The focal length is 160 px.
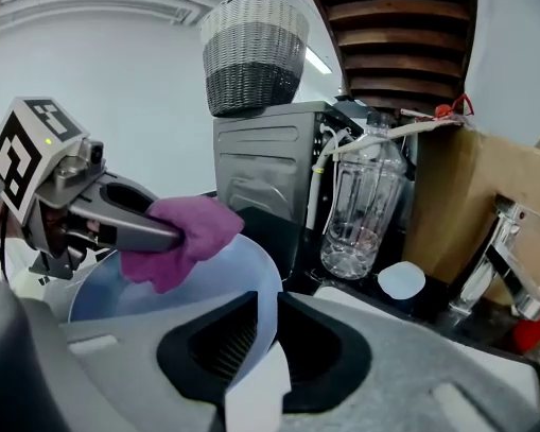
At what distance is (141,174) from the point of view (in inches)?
54.31

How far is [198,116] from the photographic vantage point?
64.43 inches

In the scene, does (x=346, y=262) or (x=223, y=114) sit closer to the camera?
(x=346, y=262)

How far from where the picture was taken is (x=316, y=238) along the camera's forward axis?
32.0 centimetres

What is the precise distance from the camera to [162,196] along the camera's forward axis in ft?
5.370

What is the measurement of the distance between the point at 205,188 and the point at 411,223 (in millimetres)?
2121

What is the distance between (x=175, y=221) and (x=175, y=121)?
1923 mm

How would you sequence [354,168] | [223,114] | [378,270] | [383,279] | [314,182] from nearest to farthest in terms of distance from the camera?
[354,168]
[383,279]
[378,270]
[314,182]
[223,114]

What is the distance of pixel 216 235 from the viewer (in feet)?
0.505

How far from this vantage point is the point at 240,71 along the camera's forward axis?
40.0 centimetres

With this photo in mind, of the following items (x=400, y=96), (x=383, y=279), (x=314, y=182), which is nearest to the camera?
(x=383, y=279)

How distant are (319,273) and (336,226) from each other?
0.078 metres

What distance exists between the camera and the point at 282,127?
452mm

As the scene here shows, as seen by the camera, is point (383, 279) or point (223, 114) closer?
point (383, 279)

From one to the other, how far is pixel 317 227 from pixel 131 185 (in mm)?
493

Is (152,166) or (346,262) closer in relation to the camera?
(346,262)

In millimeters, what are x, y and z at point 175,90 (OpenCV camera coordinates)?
(-1015, -1351, 1320)

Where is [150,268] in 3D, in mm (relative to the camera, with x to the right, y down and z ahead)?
(-118, 51, 133)

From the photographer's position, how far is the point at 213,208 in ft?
0.548

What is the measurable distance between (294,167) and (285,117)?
0.153 metres

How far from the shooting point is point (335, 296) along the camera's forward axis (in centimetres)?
20.7

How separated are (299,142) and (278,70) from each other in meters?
0.264

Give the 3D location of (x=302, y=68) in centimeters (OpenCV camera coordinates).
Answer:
(12.4, -55.1, 47.0)
